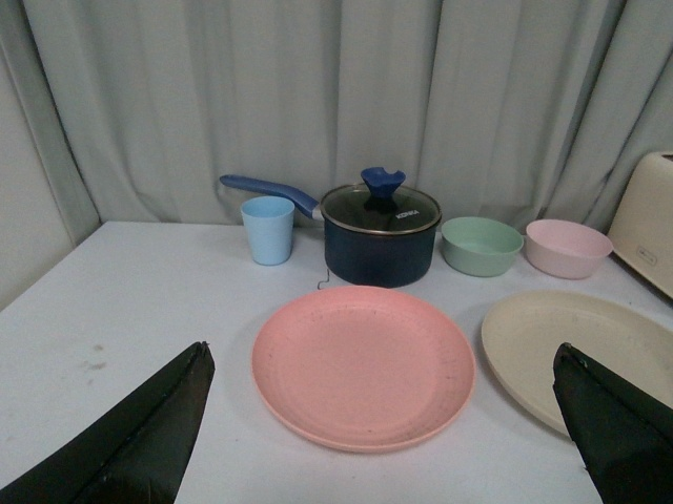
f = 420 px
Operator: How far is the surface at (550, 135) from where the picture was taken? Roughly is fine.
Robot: 608 mm.
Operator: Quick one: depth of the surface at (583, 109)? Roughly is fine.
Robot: 605 mm.
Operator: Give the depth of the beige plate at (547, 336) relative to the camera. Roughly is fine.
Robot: 489 mm.
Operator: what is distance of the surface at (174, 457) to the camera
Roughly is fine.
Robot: 83 mm.
